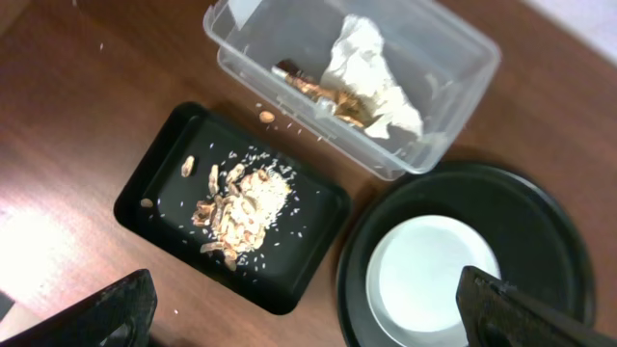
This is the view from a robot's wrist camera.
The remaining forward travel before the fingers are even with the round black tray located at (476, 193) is 33.2 cm.
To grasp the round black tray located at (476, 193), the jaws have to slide right.
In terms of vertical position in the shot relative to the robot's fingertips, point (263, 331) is further down.
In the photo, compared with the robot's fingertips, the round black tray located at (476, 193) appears higher.
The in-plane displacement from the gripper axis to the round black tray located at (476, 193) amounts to 24.8 cm right and 15.6 cm down.
